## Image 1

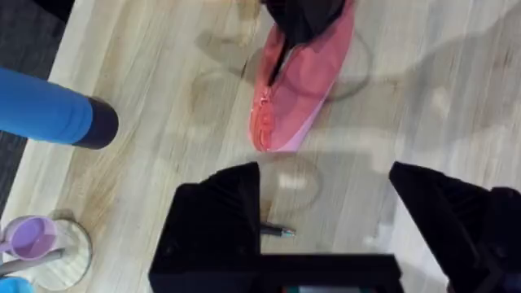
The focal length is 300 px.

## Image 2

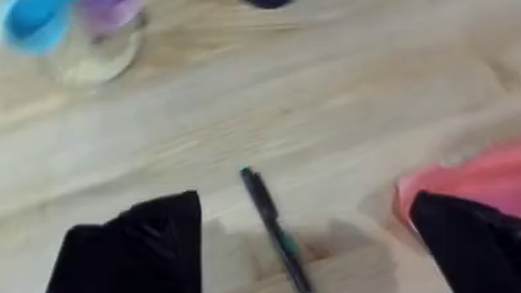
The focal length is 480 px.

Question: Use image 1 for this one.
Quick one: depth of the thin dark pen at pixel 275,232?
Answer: That's 39.4 centimeters.

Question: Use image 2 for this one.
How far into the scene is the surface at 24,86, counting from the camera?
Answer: Roughly 48.6 centimeters.

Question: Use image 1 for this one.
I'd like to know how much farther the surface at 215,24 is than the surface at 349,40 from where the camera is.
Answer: Depth difference is 6.7 centimeters.

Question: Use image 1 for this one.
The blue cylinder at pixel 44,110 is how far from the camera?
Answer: Estimated at 33.6 centimeters.

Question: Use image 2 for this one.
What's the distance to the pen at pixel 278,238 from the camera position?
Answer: Approximately 44.7 centimeters.

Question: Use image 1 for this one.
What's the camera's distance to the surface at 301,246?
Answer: Roughly 39.6 centimeters from the viewpoint.

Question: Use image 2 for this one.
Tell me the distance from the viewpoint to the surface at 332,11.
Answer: 52.1 centimeters or so.

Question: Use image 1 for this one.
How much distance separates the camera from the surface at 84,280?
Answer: 43.7 centimeters or so.

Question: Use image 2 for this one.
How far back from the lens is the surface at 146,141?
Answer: I'd estimate 47.4 centimeters.

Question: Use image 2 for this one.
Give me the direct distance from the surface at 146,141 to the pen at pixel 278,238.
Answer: approx 16.1 centimeters

